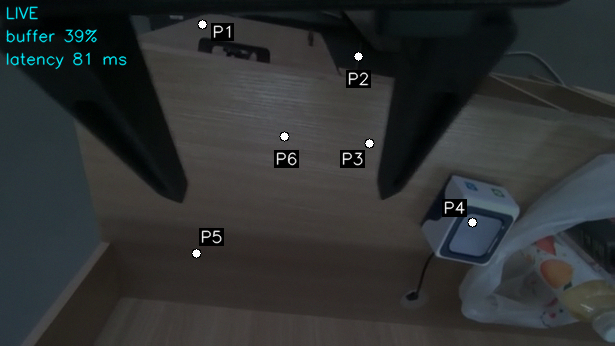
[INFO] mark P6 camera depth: 16.7 in
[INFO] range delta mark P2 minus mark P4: 22.2 in
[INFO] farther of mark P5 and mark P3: mark P5
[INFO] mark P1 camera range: 26.2 in
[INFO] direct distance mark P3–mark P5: 13.7 in
